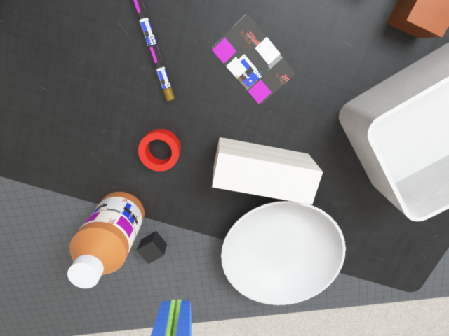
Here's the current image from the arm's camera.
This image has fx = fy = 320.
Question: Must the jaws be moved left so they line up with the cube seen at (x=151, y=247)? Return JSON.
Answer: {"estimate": true}

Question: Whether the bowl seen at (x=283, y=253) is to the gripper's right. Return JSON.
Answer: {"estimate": true}

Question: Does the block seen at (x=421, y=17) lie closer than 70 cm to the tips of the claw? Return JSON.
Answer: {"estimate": true}

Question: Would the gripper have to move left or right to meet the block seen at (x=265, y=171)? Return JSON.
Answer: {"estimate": "right"}

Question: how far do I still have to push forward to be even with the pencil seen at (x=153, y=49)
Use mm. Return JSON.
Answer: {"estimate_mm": 285}

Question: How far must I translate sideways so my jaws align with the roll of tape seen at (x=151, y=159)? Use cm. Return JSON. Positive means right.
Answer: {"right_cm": -6.6}

